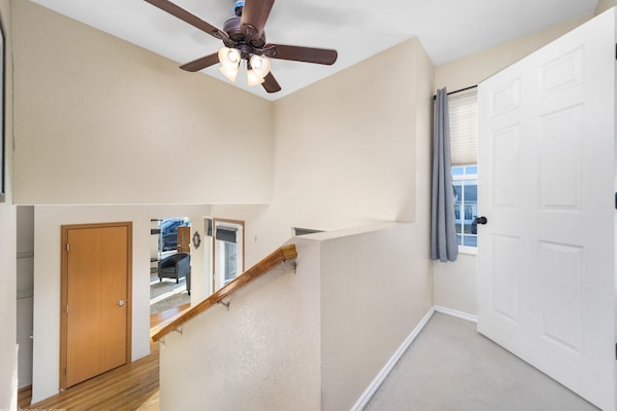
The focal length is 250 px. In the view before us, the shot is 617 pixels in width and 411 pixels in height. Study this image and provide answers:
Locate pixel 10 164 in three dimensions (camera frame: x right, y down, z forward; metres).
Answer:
(-2.14, -0.30, 1.80)

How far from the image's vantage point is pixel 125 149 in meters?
2.45

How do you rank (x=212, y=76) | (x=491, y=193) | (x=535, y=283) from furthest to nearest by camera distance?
(x=212, y=76)
(x=491, y=193)
(x=535, y=283)

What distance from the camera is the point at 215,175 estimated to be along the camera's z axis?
3204 mm

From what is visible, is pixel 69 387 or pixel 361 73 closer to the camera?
pixel 361 73

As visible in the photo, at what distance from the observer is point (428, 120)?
8.25 feet

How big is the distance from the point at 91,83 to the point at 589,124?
3659mm

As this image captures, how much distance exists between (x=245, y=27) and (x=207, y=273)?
16.9 feet

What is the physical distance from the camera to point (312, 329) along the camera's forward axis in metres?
1.14

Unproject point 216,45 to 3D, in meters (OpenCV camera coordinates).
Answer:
(-0.93, -1.62, 2.49)

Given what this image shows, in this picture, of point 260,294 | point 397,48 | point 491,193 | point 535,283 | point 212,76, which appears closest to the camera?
point 260,294

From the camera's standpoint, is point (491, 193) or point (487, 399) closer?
point (487, 399)

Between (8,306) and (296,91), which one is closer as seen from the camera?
(8,306)

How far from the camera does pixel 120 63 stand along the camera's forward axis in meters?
2.38

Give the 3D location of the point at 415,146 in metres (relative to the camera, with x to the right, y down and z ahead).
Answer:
(0.98, -0.55, 2.27)

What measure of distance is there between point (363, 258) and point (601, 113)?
149cm

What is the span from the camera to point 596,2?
181 centimetres

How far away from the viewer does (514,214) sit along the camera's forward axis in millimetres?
1801

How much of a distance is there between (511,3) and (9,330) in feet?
14.3

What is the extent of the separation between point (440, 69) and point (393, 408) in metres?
3.04

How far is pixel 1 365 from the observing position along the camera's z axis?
1524 millimetres

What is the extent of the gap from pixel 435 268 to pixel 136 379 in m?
4.36

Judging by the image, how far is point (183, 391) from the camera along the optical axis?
221cm
